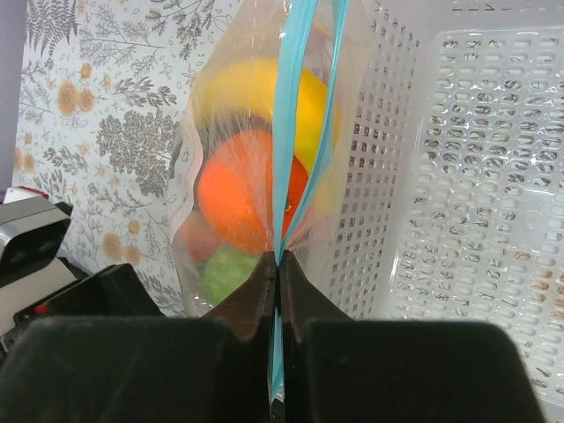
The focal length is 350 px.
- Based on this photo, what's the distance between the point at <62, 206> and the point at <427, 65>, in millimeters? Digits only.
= 282
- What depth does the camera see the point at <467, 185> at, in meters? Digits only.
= 0.272
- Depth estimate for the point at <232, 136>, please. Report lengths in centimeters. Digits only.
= 19.2
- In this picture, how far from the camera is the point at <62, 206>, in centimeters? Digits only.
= 20.8
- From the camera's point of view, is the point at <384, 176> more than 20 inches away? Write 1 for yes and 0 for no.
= 0
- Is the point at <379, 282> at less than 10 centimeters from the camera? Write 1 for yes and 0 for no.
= 0
